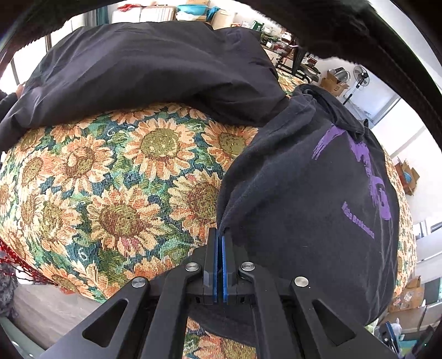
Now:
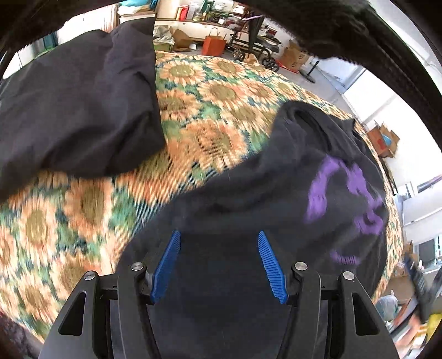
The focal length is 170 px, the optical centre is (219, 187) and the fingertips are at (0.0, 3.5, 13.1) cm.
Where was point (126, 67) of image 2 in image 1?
[254, 61]
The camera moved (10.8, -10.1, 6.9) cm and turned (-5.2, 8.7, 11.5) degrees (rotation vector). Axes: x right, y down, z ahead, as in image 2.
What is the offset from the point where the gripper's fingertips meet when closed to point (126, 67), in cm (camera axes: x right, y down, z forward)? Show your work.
In image 1: (254, 61)
Lens distortion: too large to triangulate
Depth by eye ~ 17.0 cm
Right of the camera ~ -13.3 cm
Down from the camera ~ -17.0 cm
From the fingertips = (right, down, depth) - fingertips = (-13.3, -17.0, 17.0) - (0.0, 3.5, 13.1) = (-13.3, -20.5, 3.9) cm
Is that point where the fingertips would close? no
